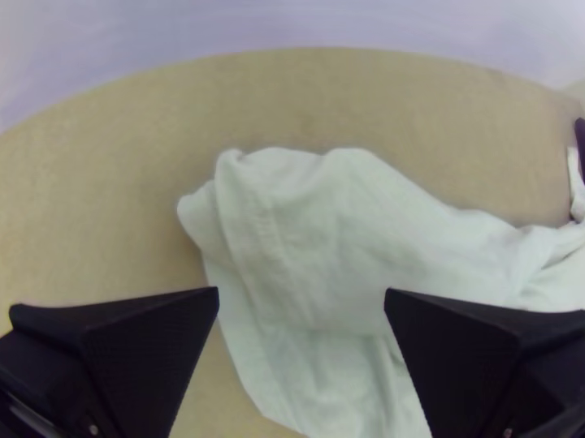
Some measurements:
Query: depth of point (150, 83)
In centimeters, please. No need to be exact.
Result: 16 centimeters
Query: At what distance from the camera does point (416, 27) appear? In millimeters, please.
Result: 326 millimeters
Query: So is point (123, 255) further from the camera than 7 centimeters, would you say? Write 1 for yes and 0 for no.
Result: 1
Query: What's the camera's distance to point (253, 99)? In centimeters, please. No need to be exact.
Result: 17 centimeters
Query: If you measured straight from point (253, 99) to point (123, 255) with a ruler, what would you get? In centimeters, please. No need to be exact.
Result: 13 centimeters
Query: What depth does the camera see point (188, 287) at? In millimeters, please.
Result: 147 millimeters
